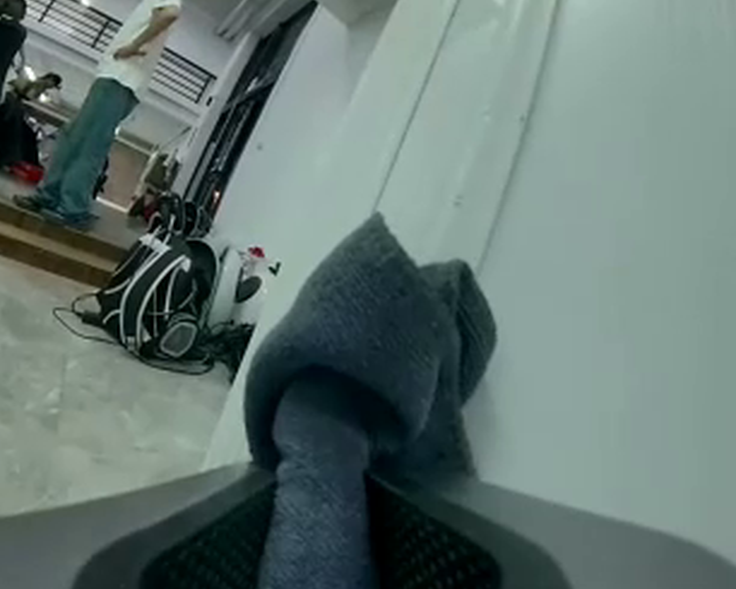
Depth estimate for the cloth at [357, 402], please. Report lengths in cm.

9.3

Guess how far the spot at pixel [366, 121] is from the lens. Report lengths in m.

0.159

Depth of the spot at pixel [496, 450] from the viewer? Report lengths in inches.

3.5

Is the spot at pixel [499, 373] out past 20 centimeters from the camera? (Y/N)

N

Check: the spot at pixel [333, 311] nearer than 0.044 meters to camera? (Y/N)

N

